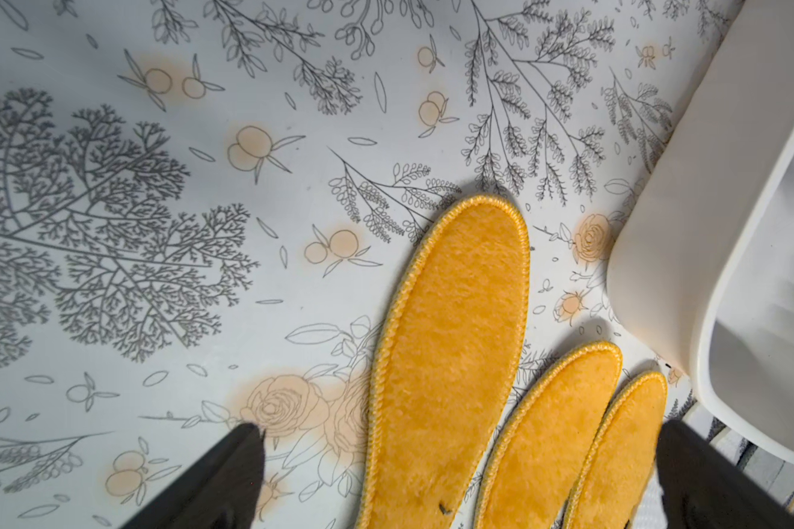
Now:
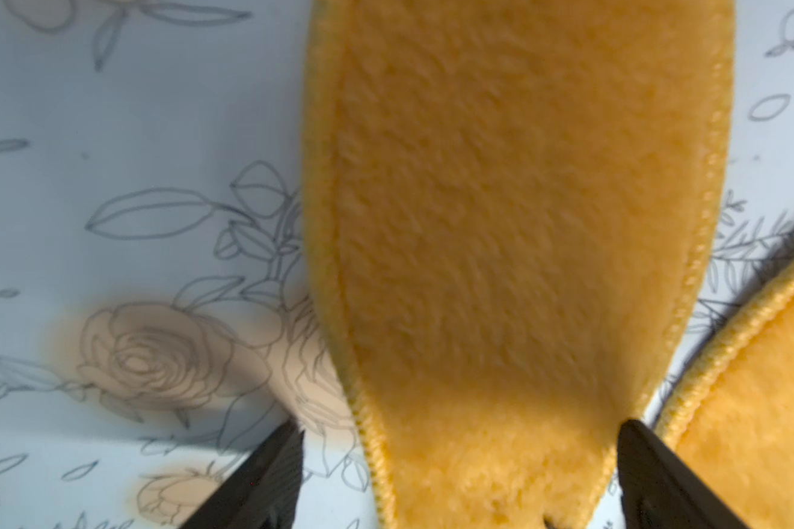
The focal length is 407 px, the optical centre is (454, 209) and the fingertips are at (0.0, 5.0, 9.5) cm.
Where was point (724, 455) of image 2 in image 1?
[519, 469]
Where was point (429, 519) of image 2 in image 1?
[391, 500]
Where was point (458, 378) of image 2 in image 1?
[420, 418]
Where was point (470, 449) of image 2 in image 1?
[416, 457]
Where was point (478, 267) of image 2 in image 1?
[438, 366]
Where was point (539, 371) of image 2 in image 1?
[451, 417]
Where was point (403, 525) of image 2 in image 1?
[376, 505]
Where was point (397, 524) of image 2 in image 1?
[372, 506]
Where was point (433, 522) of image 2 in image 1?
[392, 502]
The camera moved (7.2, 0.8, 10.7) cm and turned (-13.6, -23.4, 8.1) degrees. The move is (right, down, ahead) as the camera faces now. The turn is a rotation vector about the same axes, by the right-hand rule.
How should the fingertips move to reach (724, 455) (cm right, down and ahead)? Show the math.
Same point in image 1: (519, 469)
Lens distortion: small, but non-square pixels can throw off triangulation
Depth ≈ 11.4 cm
Right of the camera ≈ 7.6 cm
Down from the camera ≈ 6.5 cm
From the fingertips = (right, down, depth) - fingertips = (7.6, 6.5, 11.4) - (0.0, 5.0, 9.5) = (7.6, 1.5, 1.9) cm
Would the fingertips close on that exact spot? no
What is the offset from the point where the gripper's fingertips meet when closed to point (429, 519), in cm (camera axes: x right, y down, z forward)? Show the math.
Same point in image 1: (391, 500)
Lens distortion: small
Corrected for the turn = (391, 500) rotated by (13.6, 23.4, -8.1) degrees = (590, 374)
Parallax in x = 590 - 429 = 161 px
Pixels from centre = 590 - 454 = 136 px
Depth = (focal length × move right - pixels from centre × move ahead) / parallax = (407 × 7.2 - 136 × 10.7) / 161 = (2930.4 - 1455.2) / 161 = 1475.2 / 161 = 9.2 cm
Right of the camera ≈ -0.6 cm
Down from the camera ≈ 6.5 cm
From the fingertips = (right, down, depth) - fingertips = (-0.6, 6.5, 9.2) - (0.0, 5.0, 9.5) = (-0.6, 1.5, -0.3) cm
Would the fingertips close on that exact spot? maybe
